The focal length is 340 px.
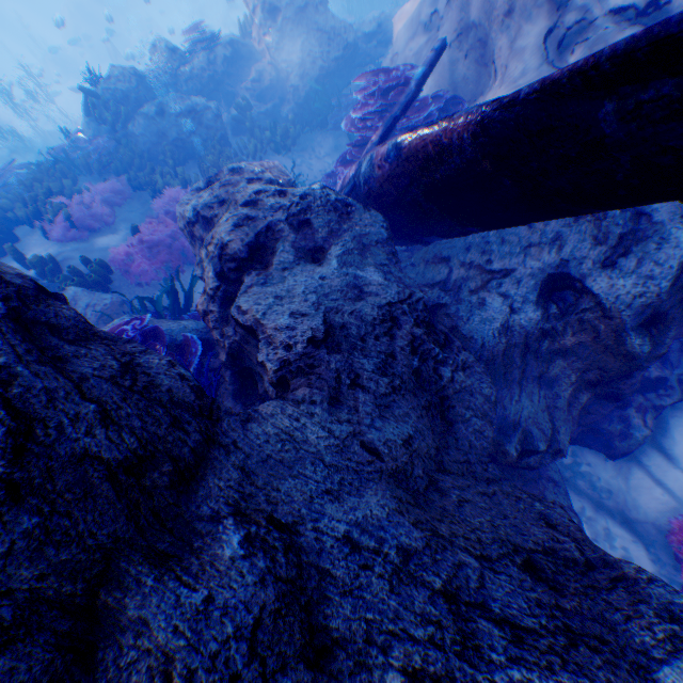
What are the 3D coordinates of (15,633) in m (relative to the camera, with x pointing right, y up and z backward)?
(-1.05, -0.94, -1.10)

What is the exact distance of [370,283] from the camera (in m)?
3.18

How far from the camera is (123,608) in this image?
127cm

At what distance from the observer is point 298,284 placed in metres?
3.11

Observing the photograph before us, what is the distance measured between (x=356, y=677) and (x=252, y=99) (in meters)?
14.2

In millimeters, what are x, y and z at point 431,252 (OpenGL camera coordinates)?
(1172, 1158, -4438)

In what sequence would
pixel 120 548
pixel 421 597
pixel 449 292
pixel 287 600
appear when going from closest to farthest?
pixel 120 548
pixel 287 600
pixel 421 597
pixel 449 292

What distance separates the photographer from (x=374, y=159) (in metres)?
3.96

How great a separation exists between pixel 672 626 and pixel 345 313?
8.71ft

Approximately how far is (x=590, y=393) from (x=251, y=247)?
4068mm

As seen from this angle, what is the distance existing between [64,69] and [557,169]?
159ft

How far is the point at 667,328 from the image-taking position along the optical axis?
338 cm

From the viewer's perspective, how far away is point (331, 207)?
375cm

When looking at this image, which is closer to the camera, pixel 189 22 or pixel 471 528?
pixel 471 528

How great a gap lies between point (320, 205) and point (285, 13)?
989 cm

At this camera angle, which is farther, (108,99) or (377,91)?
(108,99)

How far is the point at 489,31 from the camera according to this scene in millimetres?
6031

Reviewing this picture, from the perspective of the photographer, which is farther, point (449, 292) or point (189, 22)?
point (189, 22)

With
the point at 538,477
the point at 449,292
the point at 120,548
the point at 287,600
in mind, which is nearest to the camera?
the point at 120,548

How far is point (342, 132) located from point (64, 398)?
1192cm

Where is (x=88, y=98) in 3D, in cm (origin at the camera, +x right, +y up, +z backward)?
(-788, 755, -1062)

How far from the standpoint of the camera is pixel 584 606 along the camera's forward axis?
1.81 metres

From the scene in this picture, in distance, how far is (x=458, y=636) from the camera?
5.18 ft
